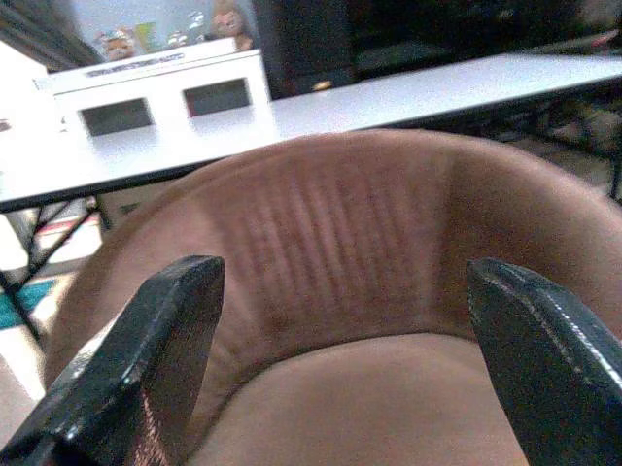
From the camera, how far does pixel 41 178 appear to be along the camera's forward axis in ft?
3.09

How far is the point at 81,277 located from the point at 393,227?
1.654ft

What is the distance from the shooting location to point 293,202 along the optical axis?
2.334 ft

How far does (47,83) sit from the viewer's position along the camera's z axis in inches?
51.58

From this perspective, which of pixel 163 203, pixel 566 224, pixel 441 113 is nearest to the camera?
pixel 566 224

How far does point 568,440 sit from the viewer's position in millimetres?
65

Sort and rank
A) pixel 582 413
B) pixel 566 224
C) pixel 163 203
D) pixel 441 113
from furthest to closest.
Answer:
pixel 441 113, pixel 163 203, pixel 566 224, pixel 582 413

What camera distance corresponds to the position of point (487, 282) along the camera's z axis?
0.09 m

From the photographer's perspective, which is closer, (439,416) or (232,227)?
(439,416)

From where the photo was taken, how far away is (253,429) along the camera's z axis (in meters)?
0.60

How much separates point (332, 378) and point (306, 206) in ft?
0.98

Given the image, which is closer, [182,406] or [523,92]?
[182,406]

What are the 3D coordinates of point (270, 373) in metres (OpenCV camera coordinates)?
(-0.077, 0.254, 0.717)

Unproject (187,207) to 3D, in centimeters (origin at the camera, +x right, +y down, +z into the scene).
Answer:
(-21.6, -4.4, 68.1)

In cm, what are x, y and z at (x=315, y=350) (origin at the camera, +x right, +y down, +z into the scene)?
(0.4, 22.2, 74.7)

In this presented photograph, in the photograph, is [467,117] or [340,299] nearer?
[340,299]

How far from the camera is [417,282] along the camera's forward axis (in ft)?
2.32

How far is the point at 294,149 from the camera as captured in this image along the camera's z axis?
74.7 centimetres

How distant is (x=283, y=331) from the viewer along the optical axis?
721mm

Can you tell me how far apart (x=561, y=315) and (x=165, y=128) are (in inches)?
53.02

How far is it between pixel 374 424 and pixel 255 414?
7.68 inches

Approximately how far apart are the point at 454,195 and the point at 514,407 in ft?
2.07
